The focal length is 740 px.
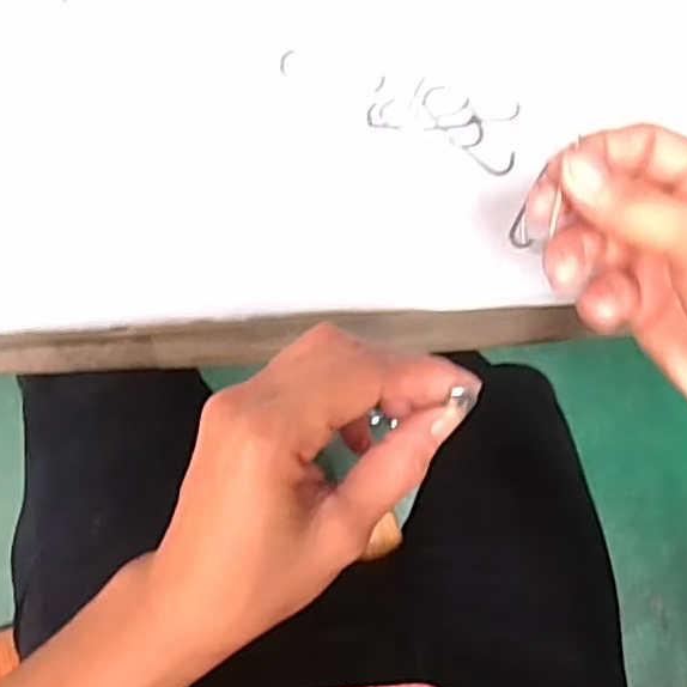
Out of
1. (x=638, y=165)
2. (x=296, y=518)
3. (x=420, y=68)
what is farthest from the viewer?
(x=420, y=68)

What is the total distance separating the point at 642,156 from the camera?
0.263 metres

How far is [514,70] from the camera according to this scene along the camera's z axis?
1.168 ft

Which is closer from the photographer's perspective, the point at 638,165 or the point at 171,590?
the point at 171,590

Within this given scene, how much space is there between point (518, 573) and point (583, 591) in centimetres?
3.9

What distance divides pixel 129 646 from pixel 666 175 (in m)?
0.239

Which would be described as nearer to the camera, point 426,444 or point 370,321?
point 426,444

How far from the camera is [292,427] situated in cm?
22.2

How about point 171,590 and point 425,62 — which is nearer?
point 171,590

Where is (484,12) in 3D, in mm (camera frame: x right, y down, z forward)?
(65, -153, 356)

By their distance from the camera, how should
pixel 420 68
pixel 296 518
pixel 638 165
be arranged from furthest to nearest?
pixel 420 68
pixel 638 165
pixel 296 518

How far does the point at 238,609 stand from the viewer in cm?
23.0

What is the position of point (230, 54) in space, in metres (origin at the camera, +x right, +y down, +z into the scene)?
(-0.052, -0.131, 0.343)

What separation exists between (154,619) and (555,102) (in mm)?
285

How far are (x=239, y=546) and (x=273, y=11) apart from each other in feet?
0.802

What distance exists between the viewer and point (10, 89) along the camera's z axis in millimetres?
333

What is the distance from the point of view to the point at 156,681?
235 millimetres

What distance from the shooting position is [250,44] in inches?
13.52

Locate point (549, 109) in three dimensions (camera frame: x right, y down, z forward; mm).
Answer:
(96, -109, 356)

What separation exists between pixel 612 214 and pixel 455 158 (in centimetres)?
12.0

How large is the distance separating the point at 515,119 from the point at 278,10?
120 mm

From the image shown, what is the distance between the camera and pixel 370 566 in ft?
1.624

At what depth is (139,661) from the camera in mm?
233
